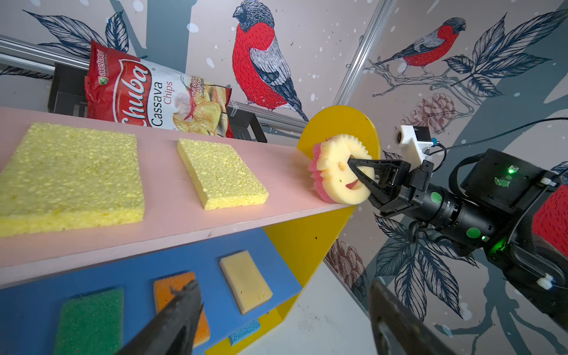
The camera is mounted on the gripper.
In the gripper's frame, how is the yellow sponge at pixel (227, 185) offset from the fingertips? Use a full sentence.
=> Go 2 inches to the left, 1 inch down and 5 inches forward.
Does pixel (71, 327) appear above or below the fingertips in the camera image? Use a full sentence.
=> Pixel (71, 327) appears below the fingertips in the camera image.
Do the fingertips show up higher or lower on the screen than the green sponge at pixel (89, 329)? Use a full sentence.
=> In the picture, the fingertips appear higher than the green sponge at pixel (89, 329).
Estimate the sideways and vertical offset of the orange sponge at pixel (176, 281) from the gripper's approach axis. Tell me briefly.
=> It's 8 inches to the left and 10 inches down.
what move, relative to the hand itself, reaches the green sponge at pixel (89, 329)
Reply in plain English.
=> About 10 inches to the left, 9 inches down and 4 inches forward.
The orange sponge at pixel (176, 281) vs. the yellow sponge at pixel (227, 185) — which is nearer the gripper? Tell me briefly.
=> Closer one's the yellow sponge.
